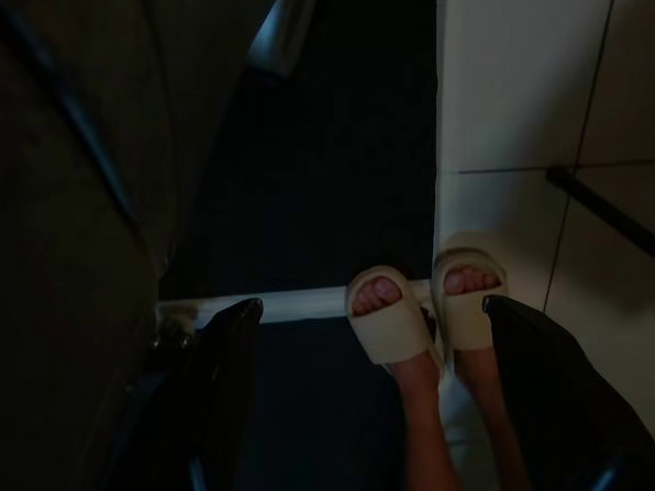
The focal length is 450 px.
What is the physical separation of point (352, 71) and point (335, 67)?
0.065 ft

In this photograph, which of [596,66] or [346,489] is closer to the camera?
[596,66]

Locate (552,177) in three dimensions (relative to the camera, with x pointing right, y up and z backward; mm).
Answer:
(292, 88, -571)

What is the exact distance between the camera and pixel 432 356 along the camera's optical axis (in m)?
0.66

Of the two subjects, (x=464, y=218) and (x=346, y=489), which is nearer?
(x=464, y=218)

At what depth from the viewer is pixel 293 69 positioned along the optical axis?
50.7 centimetres

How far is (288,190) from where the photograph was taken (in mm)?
577

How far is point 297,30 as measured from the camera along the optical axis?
1.538 ft

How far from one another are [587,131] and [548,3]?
162mm

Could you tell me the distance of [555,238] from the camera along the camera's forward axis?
0.62 metres

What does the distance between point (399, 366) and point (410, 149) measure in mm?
307

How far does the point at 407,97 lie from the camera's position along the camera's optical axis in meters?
0.54

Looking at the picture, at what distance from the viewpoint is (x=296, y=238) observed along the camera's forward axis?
61.1 centimetres

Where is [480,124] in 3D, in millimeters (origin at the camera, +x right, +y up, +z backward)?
(192, 152, -554)

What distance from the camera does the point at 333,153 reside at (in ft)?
1.83

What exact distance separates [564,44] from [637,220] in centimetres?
26.5

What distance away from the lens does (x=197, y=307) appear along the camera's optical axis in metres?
0.66

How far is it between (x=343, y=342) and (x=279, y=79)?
1.292ft

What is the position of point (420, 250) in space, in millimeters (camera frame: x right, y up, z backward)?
(131, -8, -625)

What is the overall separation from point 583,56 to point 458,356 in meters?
0.42
